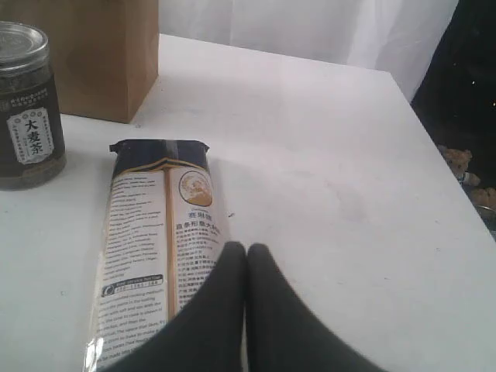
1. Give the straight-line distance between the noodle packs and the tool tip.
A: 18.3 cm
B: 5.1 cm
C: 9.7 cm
A
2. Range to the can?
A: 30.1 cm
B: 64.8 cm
A
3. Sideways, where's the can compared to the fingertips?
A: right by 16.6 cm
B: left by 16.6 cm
B
